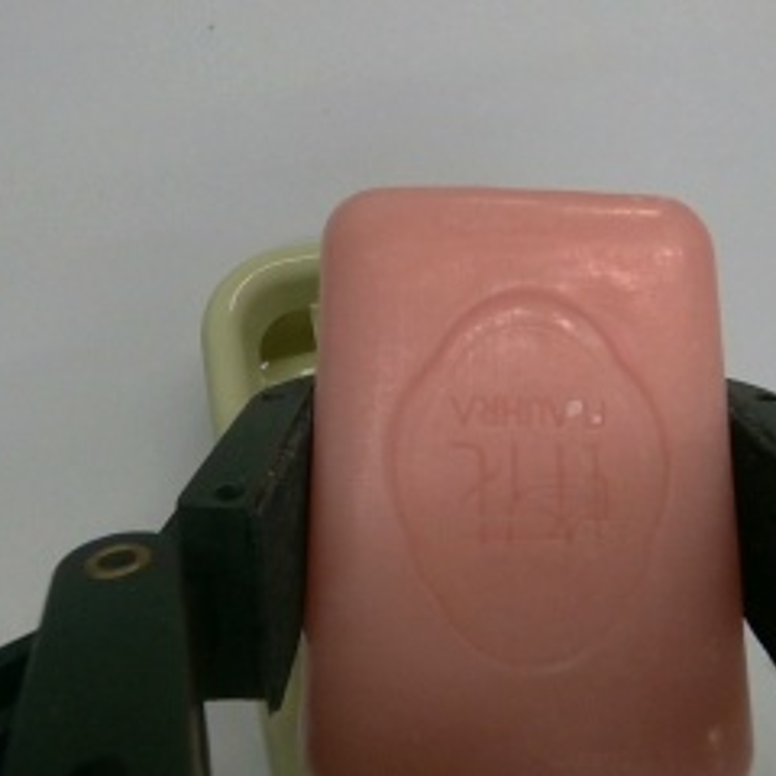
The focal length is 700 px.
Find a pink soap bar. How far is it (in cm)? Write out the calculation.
Pixel: (525, 586)
Opposite edges: (315, 483), (729, 483)
Span in the image = 729 - 315 = 414 px
Real span ≈ 4.4 cm
Distance = focal length × real span / span in the image = 700 × 4.4 / 414 = 7.4 cm
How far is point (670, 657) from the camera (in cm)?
7.0
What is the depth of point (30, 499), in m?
0.163
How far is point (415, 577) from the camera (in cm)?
7.0
